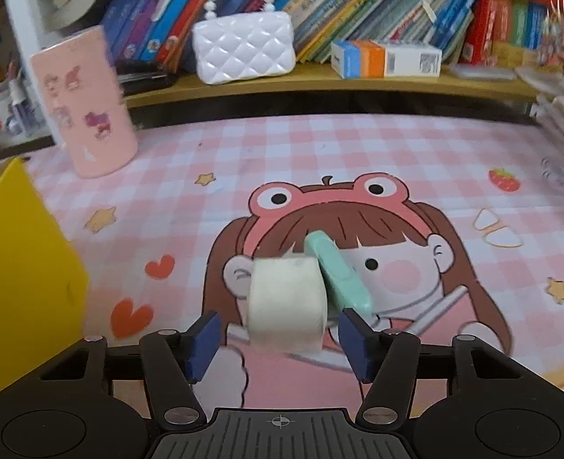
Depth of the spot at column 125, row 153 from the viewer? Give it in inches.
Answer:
The spot at column 125, row 153 sits about 13.8 inches away.
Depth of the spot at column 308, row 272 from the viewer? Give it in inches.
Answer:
The spot at column 308, row 272 sits about 7.6 inches away.
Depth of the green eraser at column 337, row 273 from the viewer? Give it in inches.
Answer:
The green eraser at column 337, row 273 sits about 7.8 inches away.
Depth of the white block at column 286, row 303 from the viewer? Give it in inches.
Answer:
The white block at column 286, row 303 sits about 7.0 inches away.
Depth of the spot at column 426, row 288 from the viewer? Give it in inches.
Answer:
The spot at column 426, row 288 sits about 8.4 inches away.
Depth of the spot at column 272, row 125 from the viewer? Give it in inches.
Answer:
The spot at column 272, row 125 sits about 15.3 inches away.
